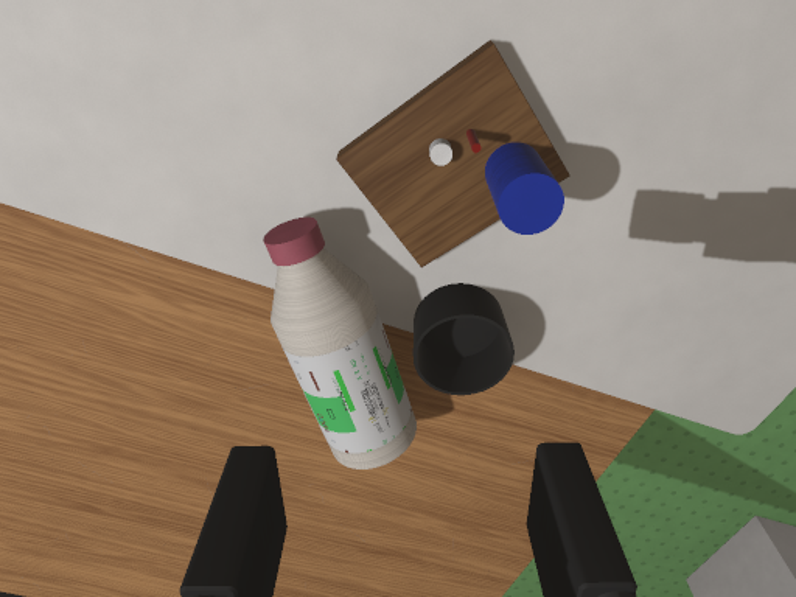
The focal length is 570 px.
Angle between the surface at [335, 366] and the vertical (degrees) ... 83°
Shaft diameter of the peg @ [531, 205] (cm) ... 3.0 centimeters
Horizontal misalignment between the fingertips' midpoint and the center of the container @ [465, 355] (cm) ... 11.1 centimeters
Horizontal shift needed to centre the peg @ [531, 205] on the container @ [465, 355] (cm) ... 10.8 centimeters
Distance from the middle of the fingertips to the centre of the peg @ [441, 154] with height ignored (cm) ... 2.3 centimeters
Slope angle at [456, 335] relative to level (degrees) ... 0°
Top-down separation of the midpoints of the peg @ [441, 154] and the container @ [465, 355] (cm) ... 11.8 centimeters
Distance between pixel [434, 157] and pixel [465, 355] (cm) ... 14.5 centimeters
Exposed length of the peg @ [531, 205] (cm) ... 4.8 centimeters
